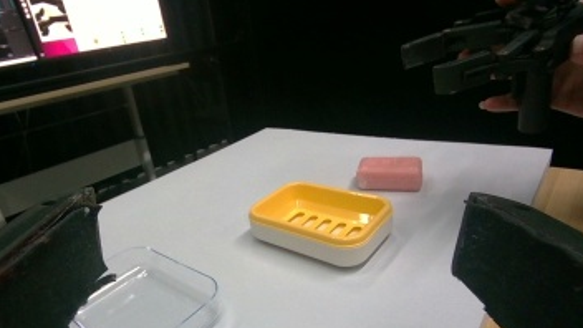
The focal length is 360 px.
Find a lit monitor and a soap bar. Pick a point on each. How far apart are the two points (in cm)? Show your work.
Lit monitor: pixel (91, 19), depth: about 165.2 cm
Soap bar: pixel (391, 173), depth: about 43.9 cm
Gap in the image plane: about 117.3 cm
Depth gap = 165.2 - 43.9 = 121.3 cm
Total distance = sqrt(gap in the image plane^2 + depth gap^2) = sqrt(117.3^2 + 121.3^2) = 168.7 cm
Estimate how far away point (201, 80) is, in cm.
215.7
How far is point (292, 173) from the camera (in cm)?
55.2
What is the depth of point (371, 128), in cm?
112.3
